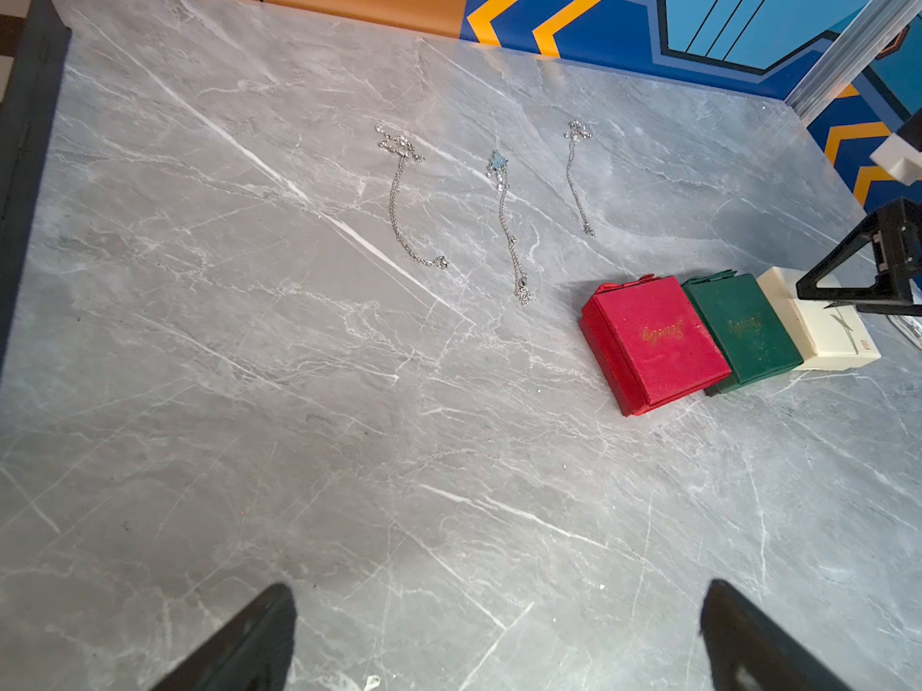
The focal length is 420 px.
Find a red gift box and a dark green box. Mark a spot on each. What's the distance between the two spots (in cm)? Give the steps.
Red gift box: at (653, 346), depth ~ 30.2 cm
Dark green box: at (728, 300), depth ~ 35.0 cm
Gap in the image plane ~ 8.9 cm
Depth gap = 35.0 - 30.2 = 4.8 cm
Distance = sqrt(gap in the image plane**2 + depth gap**2) = sqrt(8.9**2 + 4.8**2) = 10.1 cm
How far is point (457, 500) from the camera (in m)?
0.251
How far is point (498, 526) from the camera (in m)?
0.252
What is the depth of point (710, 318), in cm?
33.4
